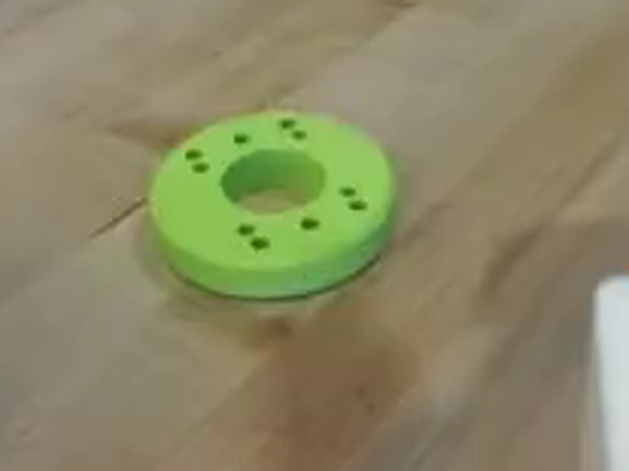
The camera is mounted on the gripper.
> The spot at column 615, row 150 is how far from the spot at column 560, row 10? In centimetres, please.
11.4 cm
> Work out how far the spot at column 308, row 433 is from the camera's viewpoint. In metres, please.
0.357 m
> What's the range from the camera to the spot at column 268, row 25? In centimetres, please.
53.3 cm
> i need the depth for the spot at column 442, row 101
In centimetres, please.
48.4 cm
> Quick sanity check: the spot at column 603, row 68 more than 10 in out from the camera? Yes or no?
yes
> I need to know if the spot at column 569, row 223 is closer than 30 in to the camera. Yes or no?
yes
